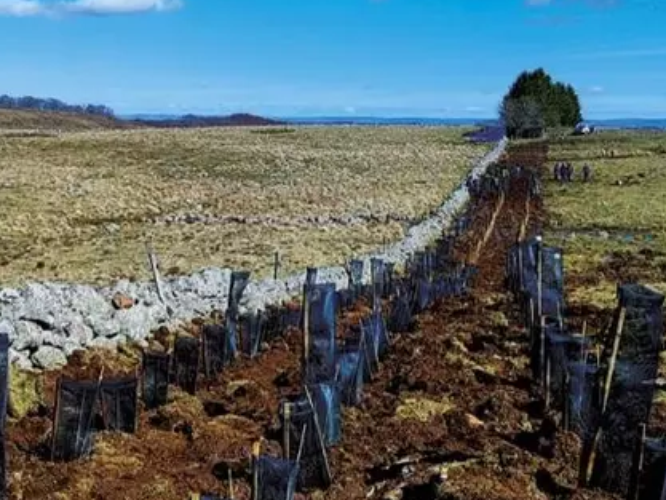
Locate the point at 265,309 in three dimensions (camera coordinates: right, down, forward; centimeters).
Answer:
(-98, 87, 1374)

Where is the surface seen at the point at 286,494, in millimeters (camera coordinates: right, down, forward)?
(-290, 1533, 5854)

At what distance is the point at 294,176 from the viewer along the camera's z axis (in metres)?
46.4

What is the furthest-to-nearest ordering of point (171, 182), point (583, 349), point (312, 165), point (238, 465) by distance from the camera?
point (312, 165) > point (171, 182) > point (583, 349) > point (238, 465)

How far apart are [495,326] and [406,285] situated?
1.93 m

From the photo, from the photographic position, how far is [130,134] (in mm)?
78530

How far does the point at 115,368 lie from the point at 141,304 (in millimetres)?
1832

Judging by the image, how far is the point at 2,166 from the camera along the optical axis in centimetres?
4764

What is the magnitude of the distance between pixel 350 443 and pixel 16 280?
12706 mm

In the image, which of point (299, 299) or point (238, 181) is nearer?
point (299, 299)

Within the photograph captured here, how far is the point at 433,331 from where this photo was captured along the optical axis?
13437mm

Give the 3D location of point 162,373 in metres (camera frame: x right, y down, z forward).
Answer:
(-1.67, 1.20, 9.13)

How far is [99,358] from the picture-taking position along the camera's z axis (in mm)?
10799

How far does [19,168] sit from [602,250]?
32.6 m

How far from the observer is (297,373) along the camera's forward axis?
416 inches

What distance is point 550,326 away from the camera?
1084 cm

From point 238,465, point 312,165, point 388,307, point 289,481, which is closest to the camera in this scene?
point 289,481

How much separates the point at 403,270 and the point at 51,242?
34.1 ft

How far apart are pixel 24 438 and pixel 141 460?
1.24 meters

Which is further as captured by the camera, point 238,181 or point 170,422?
point 238,181

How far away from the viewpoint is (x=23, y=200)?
3420 cm

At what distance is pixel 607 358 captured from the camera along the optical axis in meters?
7.12

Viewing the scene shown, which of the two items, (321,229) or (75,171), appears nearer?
(321,229)
